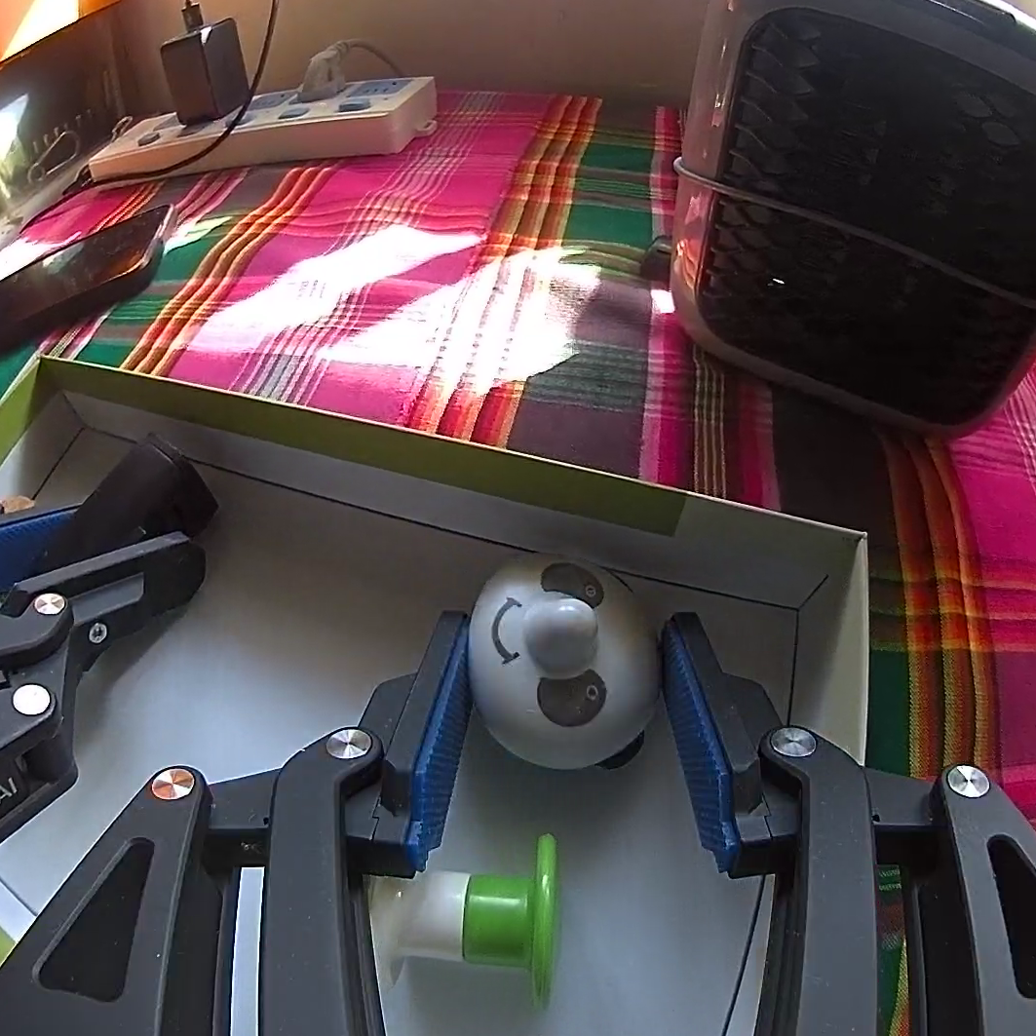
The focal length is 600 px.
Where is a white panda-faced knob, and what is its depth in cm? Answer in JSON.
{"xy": [558, 623], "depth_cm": 10.1}
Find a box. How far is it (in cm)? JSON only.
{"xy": [348, 530], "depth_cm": 14.0}
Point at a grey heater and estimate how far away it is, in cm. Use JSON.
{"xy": [900, 165], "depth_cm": 10.8}
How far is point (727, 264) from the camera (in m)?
0.15
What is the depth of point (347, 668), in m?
0.12
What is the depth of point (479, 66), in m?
0.35
